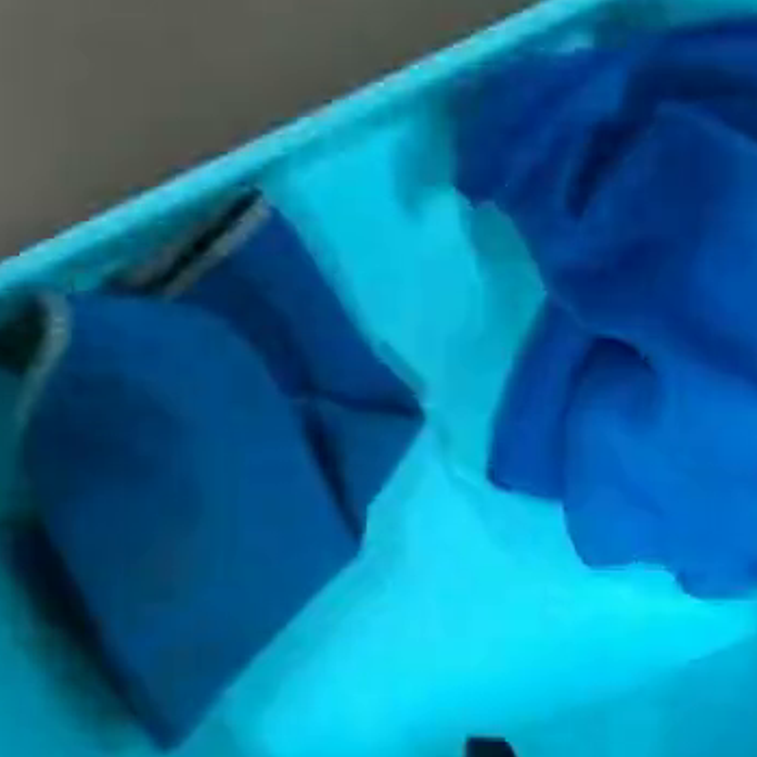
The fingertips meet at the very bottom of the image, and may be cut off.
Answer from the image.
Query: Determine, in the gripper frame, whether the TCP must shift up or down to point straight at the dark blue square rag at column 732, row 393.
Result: Up
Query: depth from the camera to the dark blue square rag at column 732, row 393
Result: 211 mm
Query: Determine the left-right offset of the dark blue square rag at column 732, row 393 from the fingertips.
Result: Right: 125 mm
